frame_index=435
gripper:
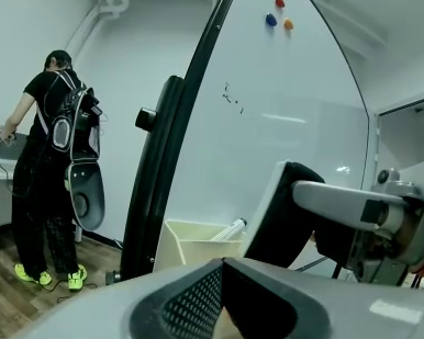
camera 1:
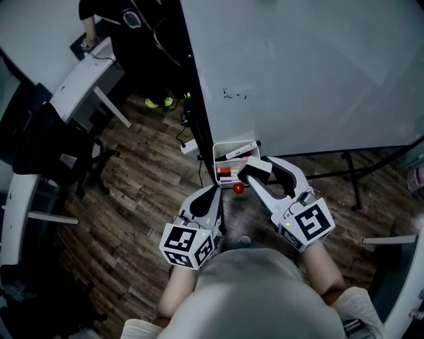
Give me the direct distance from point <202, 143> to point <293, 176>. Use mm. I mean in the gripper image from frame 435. 122 millimeters
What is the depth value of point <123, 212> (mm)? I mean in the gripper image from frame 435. 1616 millimeters
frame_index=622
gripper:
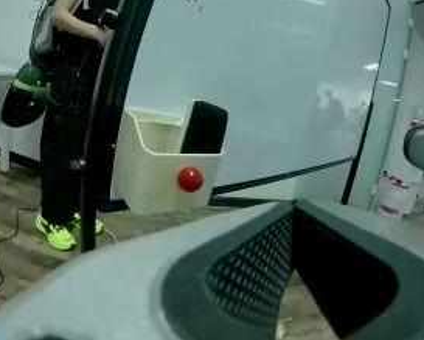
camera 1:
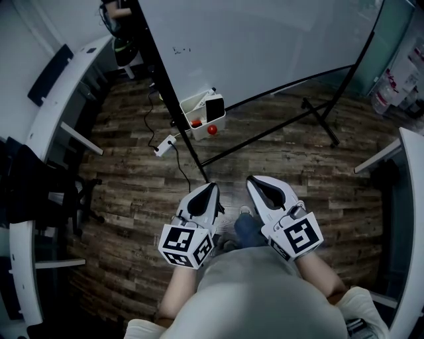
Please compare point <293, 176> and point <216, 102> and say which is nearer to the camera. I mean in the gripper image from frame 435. Point <293, 176>
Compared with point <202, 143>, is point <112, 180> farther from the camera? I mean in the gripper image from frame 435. Yes
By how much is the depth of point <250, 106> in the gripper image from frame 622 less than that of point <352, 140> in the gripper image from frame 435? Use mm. 128 millimeters
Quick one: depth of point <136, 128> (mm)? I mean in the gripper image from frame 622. 289 millimeters
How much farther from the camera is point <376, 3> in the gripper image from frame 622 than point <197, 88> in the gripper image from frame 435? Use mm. 482 millimeters
